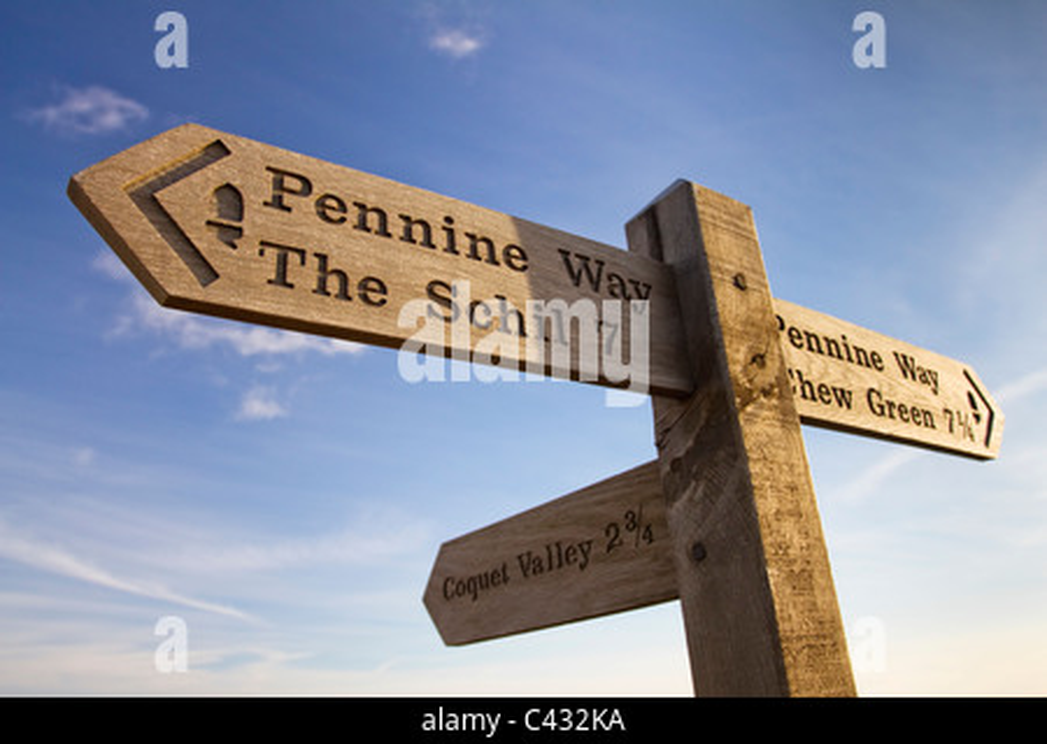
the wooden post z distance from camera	1060mm
